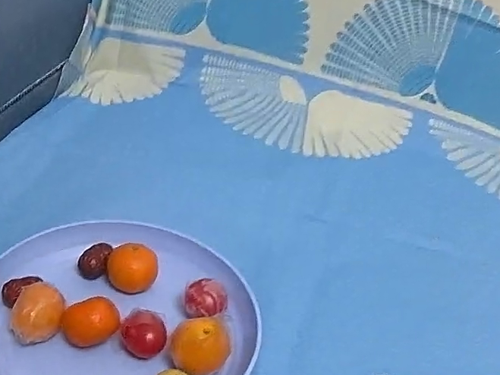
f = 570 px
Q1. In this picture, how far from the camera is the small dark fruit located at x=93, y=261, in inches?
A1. approx. 16.8 inches

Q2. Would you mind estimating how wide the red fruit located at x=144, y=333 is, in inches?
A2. approx. 1.3 inches

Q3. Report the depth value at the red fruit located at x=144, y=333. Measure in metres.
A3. approx. 0.366 metres

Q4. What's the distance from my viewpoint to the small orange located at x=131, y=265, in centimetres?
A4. approx. 41.5 centimetres

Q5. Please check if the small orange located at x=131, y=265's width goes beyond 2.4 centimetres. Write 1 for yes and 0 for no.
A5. 1

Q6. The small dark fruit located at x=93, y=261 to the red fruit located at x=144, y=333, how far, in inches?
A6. approx. 3.4 inches

